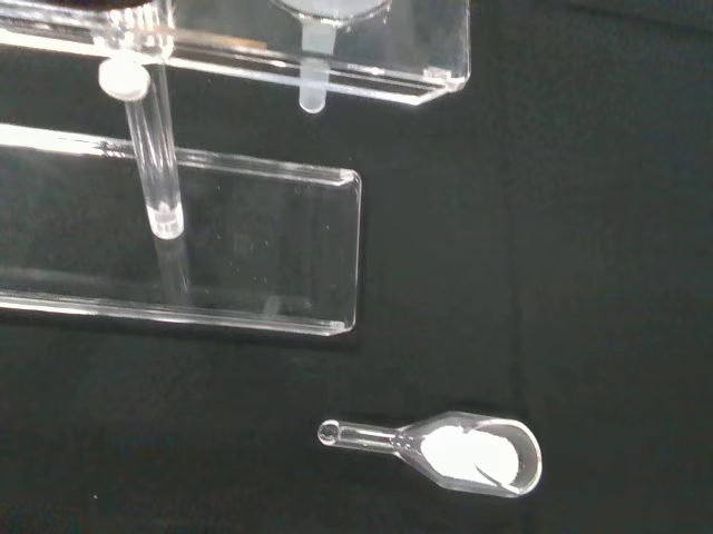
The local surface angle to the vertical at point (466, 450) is 83 deg.
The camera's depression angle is 64 deg.
